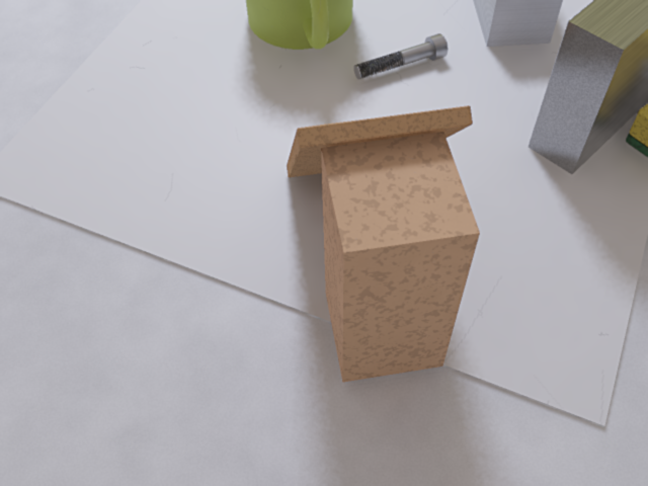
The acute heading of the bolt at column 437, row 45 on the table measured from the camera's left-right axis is 24°.
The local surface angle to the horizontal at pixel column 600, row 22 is 0°.
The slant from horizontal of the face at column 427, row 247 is 90°.
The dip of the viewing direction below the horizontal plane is 55°.
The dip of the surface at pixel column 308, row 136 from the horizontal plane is 36°.
